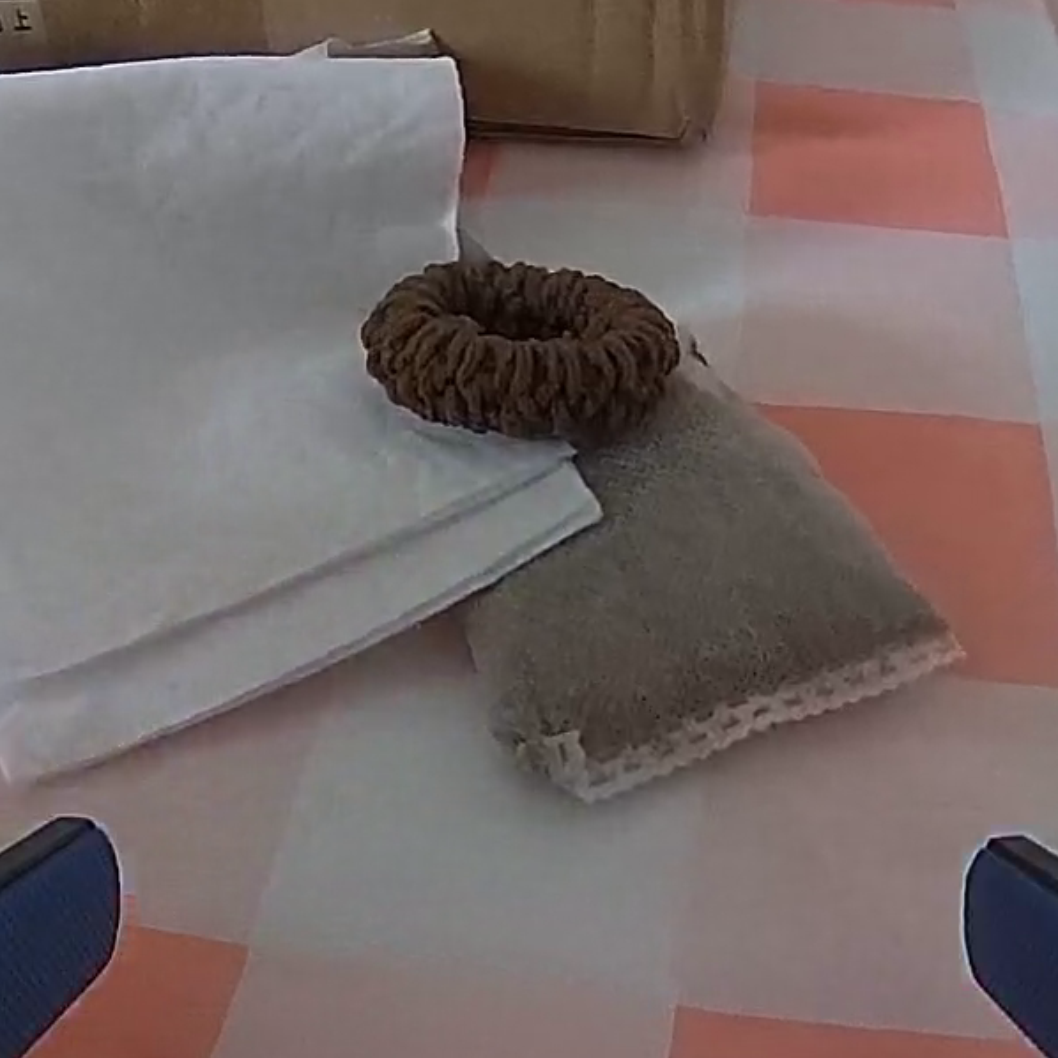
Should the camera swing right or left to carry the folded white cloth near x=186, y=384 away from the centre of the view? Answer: Right
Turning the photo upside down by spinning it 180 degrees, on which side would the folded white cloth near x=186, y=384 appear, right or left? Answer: Right
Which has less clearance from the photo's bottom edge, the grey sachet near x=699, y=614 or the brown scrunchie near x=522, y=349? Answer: The grey sachet
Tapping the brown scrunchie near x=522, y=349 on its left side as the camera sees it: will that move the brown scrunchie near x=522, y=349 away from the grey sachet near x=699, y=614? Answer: No
